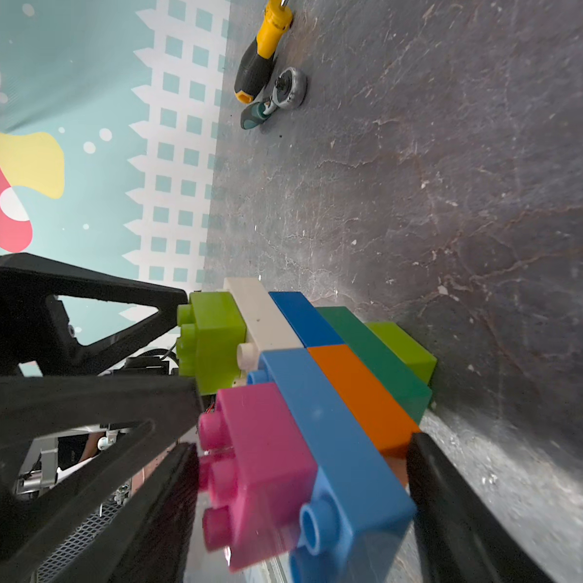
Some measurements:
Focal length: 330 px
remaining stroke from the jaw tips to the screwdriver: 344 millimeters
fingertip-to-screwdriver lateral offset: left by 45 millimeters
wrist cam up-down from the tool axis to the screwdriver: up by 124 millimeters
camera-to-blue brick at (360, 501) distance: 76 millimeters
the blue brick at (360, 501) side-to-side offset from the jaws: right by 15 millimeters
